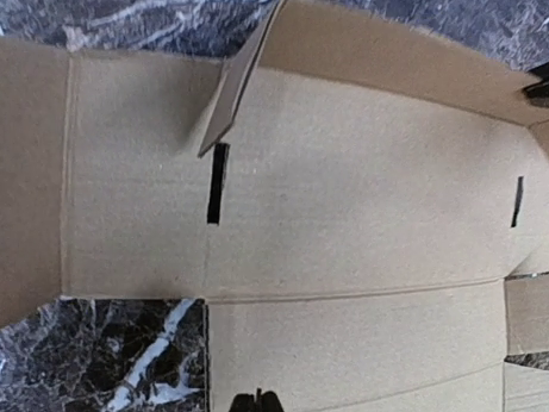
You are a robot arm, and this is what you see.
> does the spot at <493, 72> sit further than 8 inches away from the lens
No
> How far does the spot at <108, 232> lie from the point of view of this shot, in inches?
5.5 inches
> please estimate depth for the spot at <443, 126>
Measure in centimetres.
18.5 centimetres
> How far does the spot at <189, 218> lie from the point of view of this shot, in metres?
0.149 metres
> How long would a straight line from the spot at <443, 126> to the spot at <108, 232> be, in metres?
0.157 metres
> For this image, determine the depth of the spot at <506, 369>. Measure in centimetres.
20.7 centimetres
